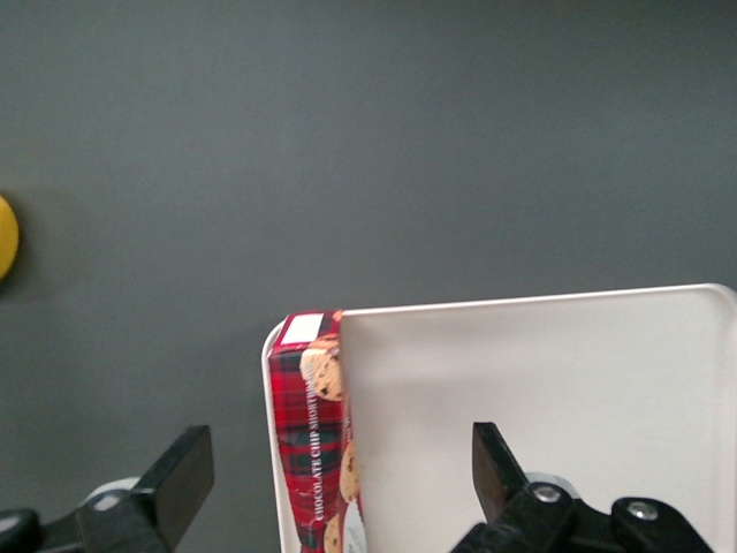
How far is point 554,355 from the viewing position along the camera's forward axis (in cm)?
33.0

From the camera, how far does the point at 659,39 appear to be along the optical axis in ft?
1.029

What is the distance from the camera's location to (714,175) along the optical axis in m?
0.326

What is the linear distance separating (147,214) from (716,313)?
16.53 inches

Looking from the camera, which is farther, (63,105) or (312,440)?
(63,105)

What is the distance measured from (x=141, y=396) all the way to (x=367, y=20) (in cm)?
31.0

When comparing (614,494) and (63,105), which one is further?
(614,494)

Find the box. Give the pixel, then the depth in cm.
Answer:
(313, 451), 24.5 cm

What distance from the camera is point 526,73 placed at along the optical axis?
311 millimetres

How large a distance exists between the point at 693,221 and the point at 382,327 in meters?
0.244

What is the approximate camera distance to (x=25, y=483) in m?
0.327

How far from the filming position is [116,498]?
105mm

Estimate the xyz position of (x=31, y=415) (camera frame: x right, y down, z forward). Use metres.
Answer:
(-0.246, 0.096, 0.321)

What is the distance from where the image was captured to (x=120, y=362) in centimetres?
32.0

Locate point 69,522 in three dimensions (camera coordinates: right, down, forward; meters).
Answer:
(-0.070, 0.056, 0.103)

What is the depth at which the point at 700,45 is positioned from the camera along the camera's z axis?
0.316 m

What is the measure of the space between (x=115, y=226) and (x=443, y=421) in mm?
273
